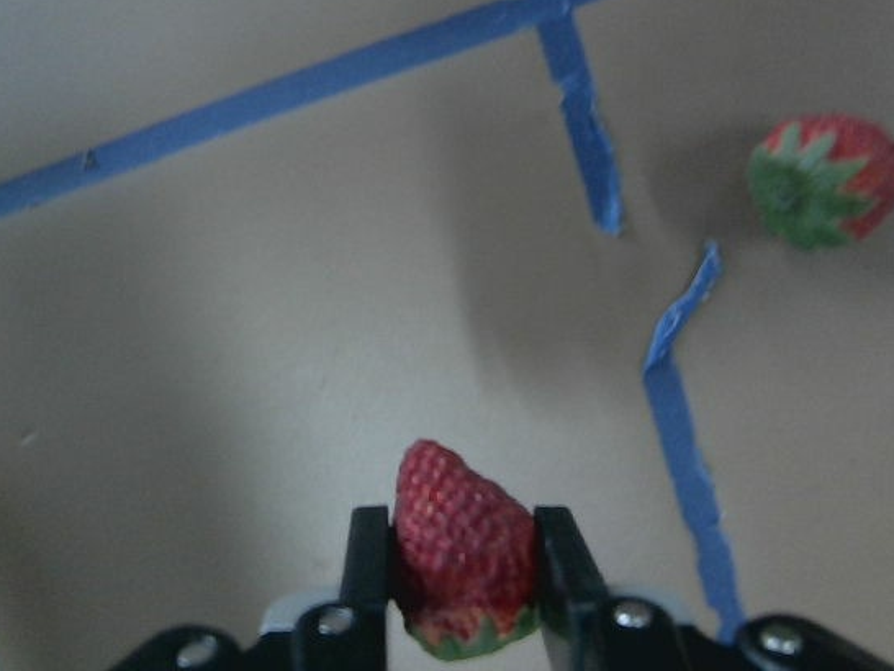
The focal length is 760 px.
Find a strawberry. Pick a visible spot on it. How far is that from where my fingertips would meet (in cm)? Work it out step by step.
Where the fingertips would meet: pixel (461, 554), depth: about 16.0 cm
Strawberry: pixel (462, 542), depth: about 14.1 cm
Ahead = object depth - fingertip depth = 14.1 - 16.0 = -1.9 cm
Right of the fingertips: about -0.1 cm
Down from the fingertips: about -0.9 cm
Distance = sqrt(ahead^2 + right^2 + down^2) = sqrt((-1.9)^2 + (-0.1)^2 + (-0.9)^2) = 2.1 cm
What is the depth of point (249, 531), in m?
0.228
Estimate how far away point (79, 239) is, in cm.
22.7
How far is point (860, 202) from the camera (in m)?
0.162
